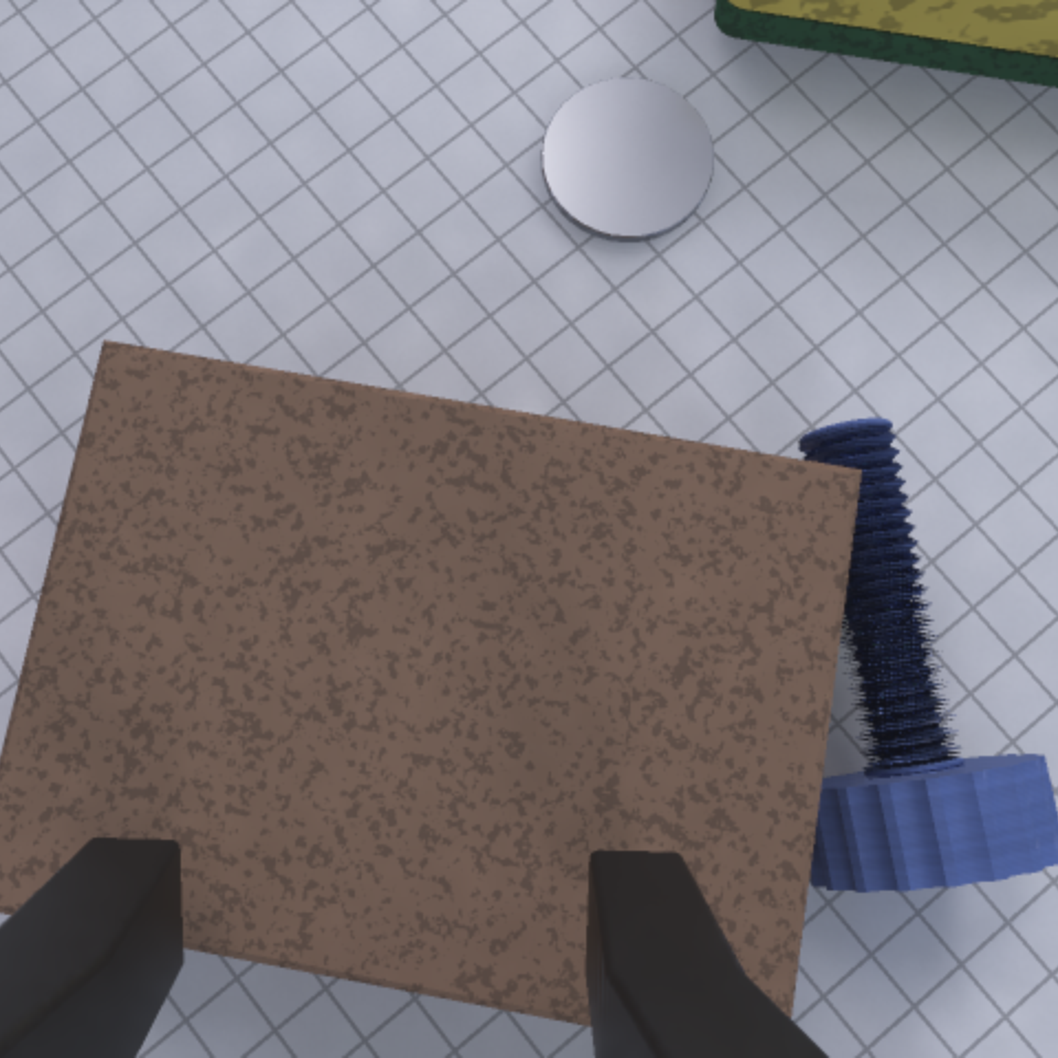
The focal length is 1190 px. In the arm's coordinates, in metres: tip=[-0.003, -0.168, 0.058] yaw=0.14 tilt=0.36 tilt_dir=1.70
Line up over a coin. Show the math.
Coin: at (627, 159)
Going straight down, the gripper lands at: (392, 897)
Gap right in the image ~ 0.027 m
Gap up in the image ~ 0.096 m
Image right, in the arm's axes = (cos(yaw), sin(yaw)) = (cos(0.14), sin(0.14)) = (0.990, 0.140)
Image up, in the arm's axes = (-sin(yaw), cos(yaw)) = (-0.140, 0.990)
Move = gap right * image right + gap up * image up = 0.027 * (0.990, 0.140) + 0.096 * (-0.140, 0.990) = (0.013, 0.099) m
New position = tip + move = (-0.003, -0.168) + (0.013, 0.099) = (0.010, -0.069) m
Length of the move = sqrt(0.013**2 + 0.099**2) = 0.100 m
Lined up already (within 0.02 m)? 0.100 >= 0.02, so no
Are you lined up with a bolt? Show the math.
Bolt: at (913, 810)
Going straight down, the gripper lands at: (392, 897)
Gap right in the image ~ 0.055 m
Gap up in the image ~ 0.008 m
Image right, in the arm's axes = (cos(yaw), sin(yaw)) = (cos(0.14), sin(0.14)) = (0.990, 0.140)
Image up, in the arm's axes = (-sin(yaw), cos(yaw)) = (-0.140, 0.990)
Move = gap right * image right + gap up * image up = 0.055 * (0.990, 0.140) + 0.008 * (-0.140, 0.990) = (0.053, 0.016) m
New position = tip + move = (-0.003, -0.168) + (0.053, 0.016) = (0.050, -0.152) m
Length of the move = sqrt(0.053**2 + 0.016**2) = 0.055 m
Lined up (within 0.02 m)? 0.055 >= 0.02, so no
